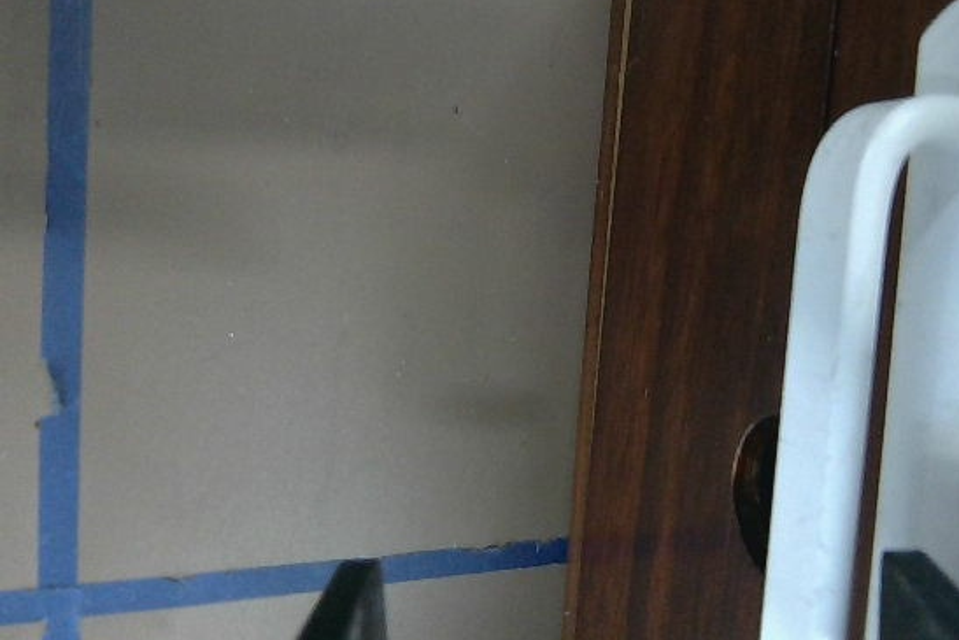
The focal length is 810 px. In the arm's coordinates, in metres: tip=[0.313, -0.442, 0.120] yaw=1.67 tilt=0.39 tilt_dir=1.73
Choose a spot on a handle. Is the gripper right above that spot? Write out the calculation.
Handle: pixel (842, 379)
Spot straight below the gripper: (460, 425)
Error right in the picture ≈ 0.018 m
Error up in the picture ≈ 0.045 m
Picture right, in the arm's axes = (cos(yaw), sin(yaw)) = (cos(1.67), sin(1.67)) = (-0.099, 0.995)
Picture up, in the arm's axes = (-sin(yaw), cos(yaw)) = (-0.995, -0.099)
Move = error right × picture right + error up × picture up = 0.018 × (-0.099, 0.995) + 0.045 × (-0.995, -0.099) = (-0.047, 0.013) m
Target = tip + move = (0.313, -0.442) + (-0.047, 0.013) = (0.266, -0.429) m
Length of the move = √((-0.047)² + 0.013²) = 0.049 m
Lined up (within 0.02 m)? 0.049 ≥ 0.02, so no
